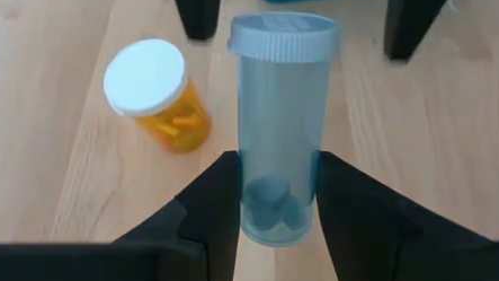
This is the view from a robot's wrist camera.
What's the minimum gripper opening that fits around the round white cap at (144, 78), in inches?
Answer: 1.8 inches
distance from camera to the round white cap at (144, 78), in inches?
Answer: 7.5 inches
